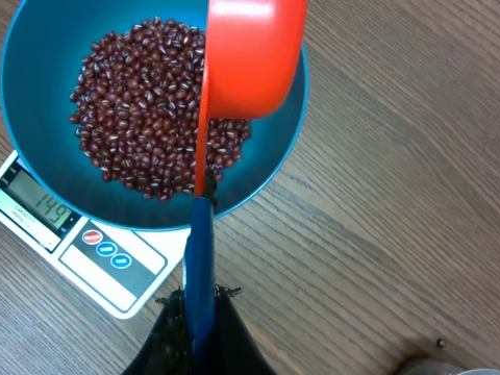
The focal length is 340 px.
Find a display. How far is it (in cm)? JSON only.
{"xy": [25, 188], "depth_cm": 25.7}
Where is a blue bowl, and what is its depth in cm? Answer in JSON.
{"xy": [55, 27], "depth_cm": 20.6}
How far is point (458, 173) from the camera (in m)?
0.286
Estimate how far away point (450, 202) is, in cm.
28.4
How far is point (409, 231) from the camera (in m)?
0.282
